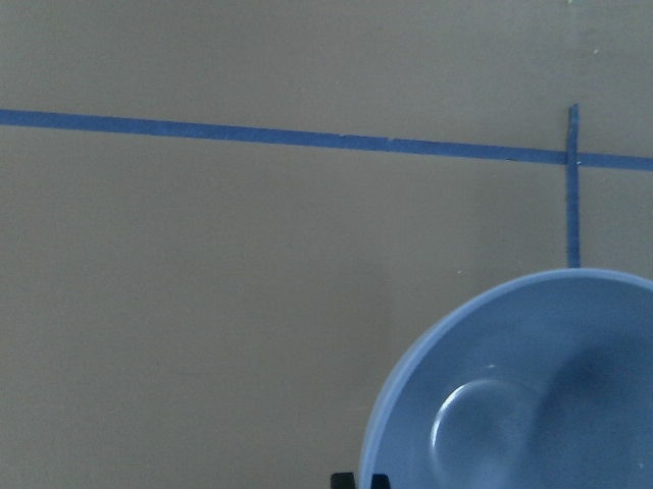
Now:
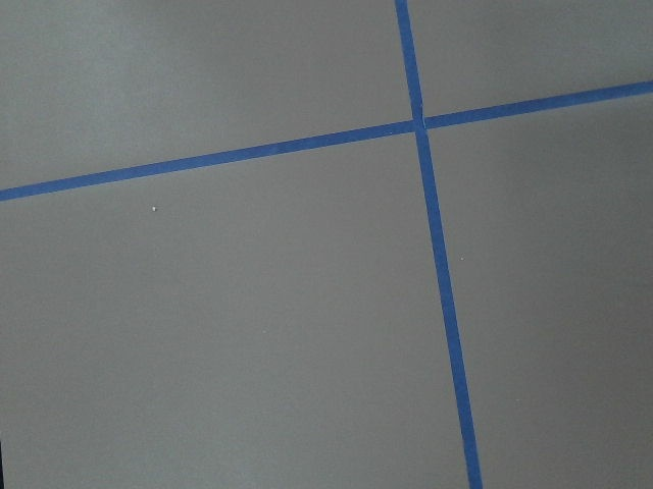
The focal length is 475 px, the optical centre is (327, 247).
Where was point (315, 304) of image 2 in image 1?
out of view
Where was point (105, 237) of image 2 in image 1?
out of view
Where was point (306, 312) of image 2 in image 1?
out of view
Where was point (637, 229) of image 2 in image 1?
[199, 302]
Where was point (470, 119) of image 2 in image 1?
[30, 123]
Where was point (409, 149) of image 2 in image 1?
out of view
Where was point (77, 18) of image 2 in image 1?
out of view
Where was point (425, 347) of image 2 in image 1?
out of view
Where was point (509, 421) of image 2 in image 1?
out of view
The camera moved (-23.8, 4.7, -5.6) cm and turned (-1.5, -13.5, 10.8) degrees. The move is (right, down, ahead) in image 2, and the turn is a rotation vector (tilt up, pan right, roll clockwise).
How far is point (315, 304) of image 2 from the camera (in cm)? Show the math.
Match in image 1: out of view, so can't triangulate
Depth by eye ≈ 38.7 cm
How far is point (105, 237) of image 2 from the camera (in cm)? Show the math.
Match in image 1: out of view, so can't triangulate
Depth by eye ≈ 41.3 cm
